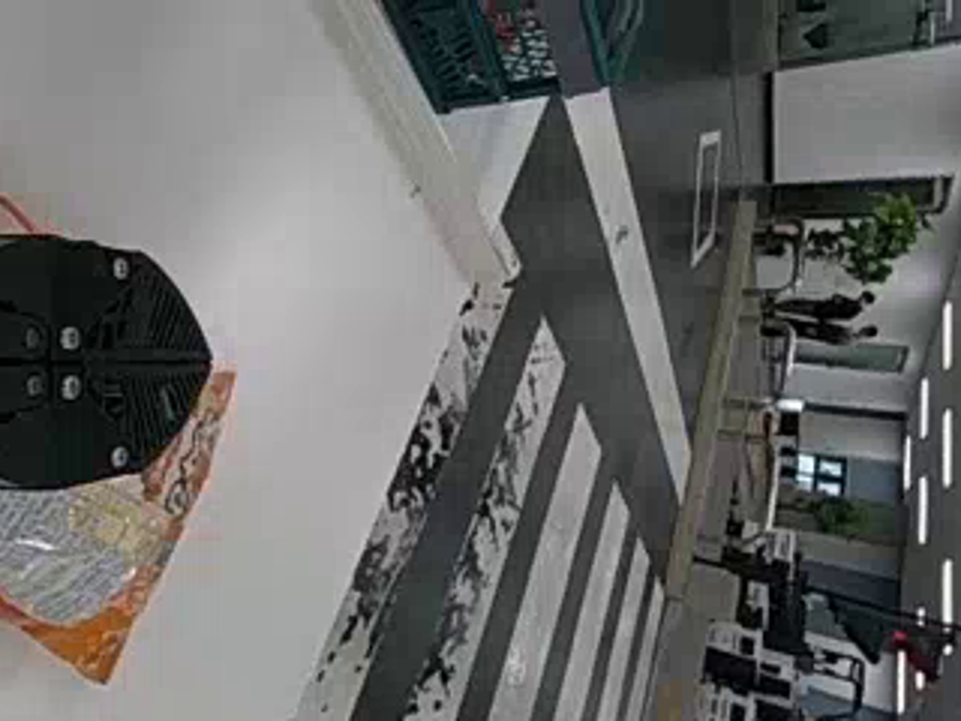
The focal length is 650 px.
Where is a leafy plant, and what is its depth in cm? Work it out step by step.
Location: (872, 241)
Endpoints: (857, 220), (889, 274)
Apparent span = sqrt((889 - 857)^2 + (274 - 220)^2) = 63 px
Real span: about 69.2 cm
Distance = focal length * real span / apparent span = 650 * 69.2 / 63 = 714.0 cm
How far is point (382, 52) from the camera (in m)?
0.483
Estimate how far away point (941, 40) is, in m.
8.115
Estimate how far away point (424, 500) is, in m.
2.137
